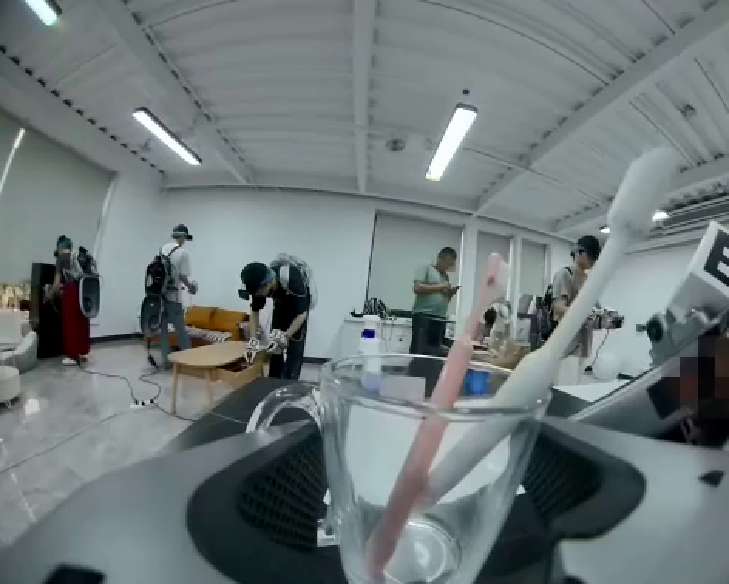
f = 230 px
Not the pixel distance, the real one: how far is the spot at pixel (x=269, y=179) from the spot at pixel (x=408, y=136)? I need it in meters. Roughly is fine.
2.52 m
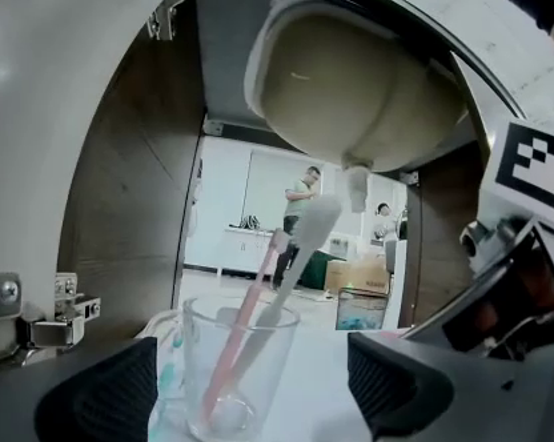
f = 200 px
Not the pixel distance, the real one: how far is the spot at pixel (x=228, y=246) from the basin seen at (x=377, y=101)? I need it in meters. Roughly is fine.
2.97 m
